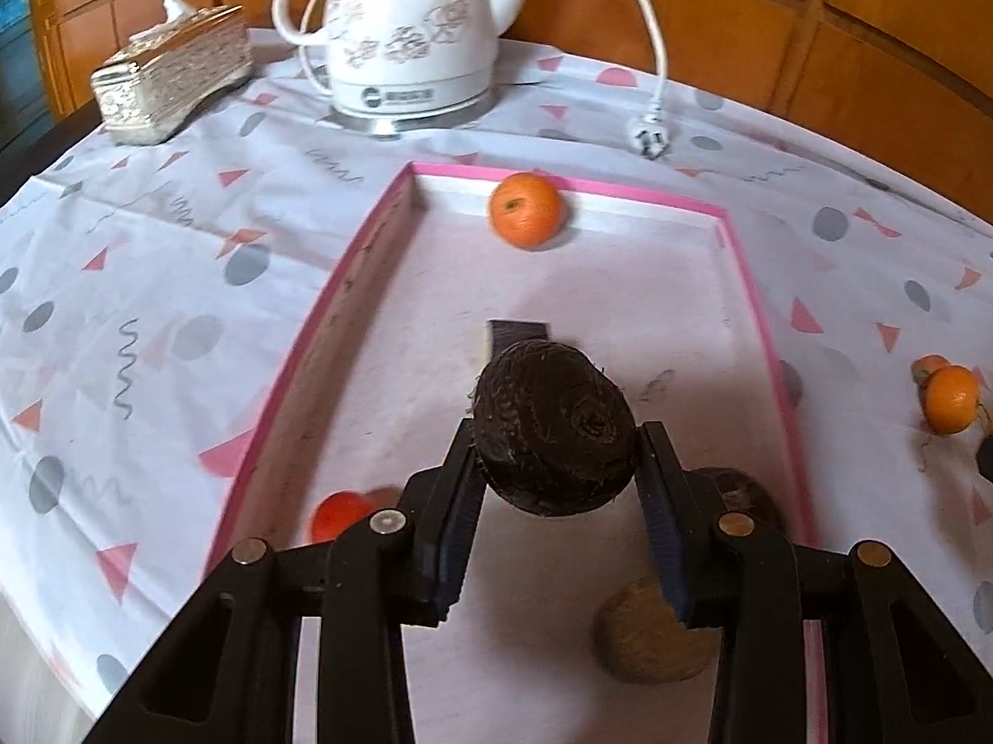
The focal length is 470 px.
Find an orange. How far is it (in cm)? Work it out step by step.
Position in the image: (526, 206)
Opposite edges: (499, 184), (552, 236)
Apparent span = sqrt((552 - 499)^2 + (236 - 184)^2) = 74 px
Actual span ≈ 3.8 cm
Distance from the camera = focal length * actual span / apparent span = 470 * 3.8 / 74 = 24.1 cm
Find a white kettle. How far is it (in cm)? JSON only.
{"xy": [416, 11], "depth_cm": 27.9}
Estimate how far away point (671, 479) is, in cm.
9.2
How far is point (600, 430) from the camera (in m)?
0.107
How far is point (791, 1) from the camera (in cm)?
34.9
